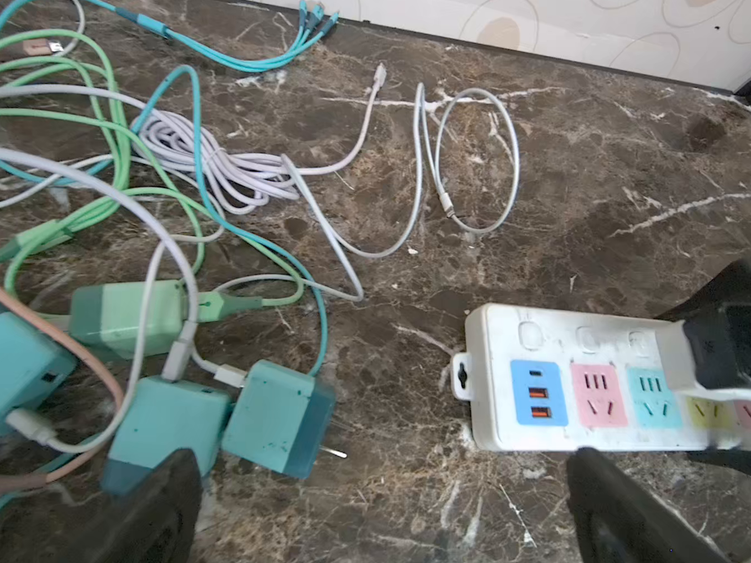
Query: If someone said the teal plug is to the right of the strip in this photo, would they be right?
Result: no
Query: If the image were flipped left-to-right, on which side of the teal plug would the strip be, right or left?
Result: left
